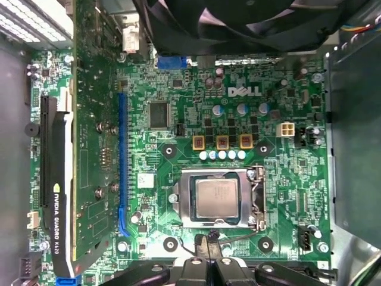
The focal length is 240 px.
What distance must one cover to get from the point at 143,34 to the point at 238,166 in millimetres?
126

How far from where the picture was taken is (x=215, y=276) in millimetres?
101

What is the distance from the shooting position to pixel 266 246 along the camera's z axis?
18.5cm

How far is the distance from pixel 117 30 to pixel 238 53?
0.094m

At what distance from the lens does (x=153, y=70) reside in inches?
7.69

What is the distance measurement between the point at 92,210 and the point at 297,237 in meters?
0.152

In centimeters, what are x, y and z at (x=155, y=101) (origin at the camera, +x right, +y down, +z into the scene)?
(-2.8, -3.7, 19.4)

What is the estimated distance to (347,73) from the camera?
170mm

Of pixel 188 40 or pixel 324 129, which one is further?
pixel 324 129

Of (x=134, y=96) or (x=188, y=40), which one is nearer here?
(x=188, y=40)

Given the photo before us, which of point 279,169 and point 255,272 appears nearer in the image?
point 255,272

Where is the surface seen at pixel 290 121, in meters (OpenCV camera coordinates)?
(0.080, -0.019, 0.187)

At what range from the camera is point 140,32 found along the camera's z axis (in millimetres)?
174

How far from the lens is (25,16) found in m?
0.157

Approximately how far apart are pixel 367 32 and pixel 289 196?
12.2 cm

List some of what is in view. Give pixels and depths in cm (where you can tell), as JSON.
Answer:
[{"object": "motherboard", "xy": [279, 172], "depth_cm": 18.6}, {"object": "socket", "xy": [255, 199], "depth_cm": 18.5}, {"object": "black fan", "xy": [250, 24]}, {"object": "cpu", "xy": [217, 198], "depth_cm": 18.2}, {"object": "graphics card", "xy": [56, 179], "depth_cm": 12.3}]

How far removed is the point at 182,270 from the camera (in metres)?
0.096

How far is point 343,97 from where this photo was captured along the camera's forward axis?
0.579 feet
